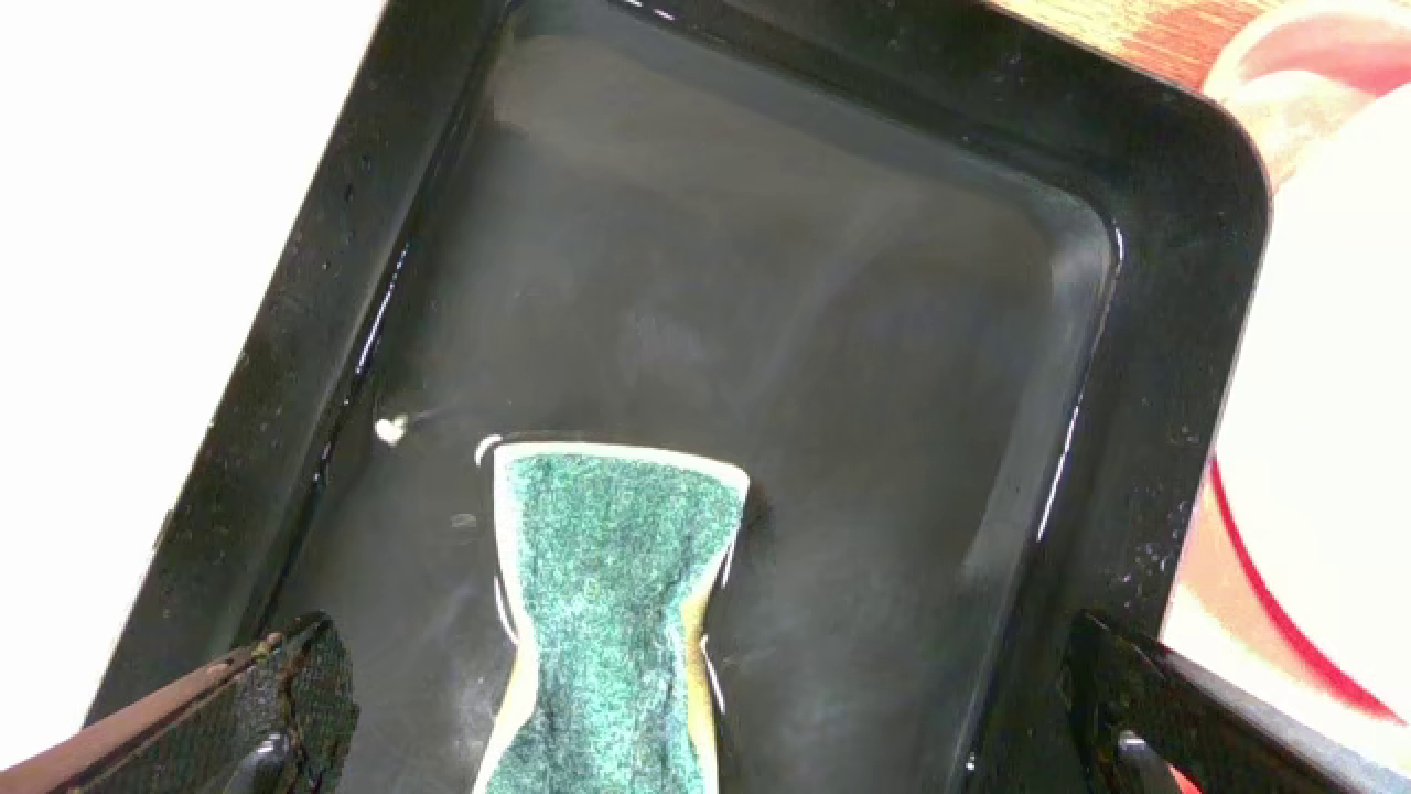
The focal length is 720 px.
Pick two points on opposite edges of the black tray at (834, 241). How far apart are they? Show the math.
True size ≈ 19.9 cm
Edge pixels: (227, 393), (1219, 399)
Size in the image = √((1219 − 227)² + (399 − 393)²) = 992 px
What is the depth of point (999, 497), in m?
0.18
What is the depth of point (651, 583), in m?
0.15
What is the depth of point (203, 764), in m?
0.07
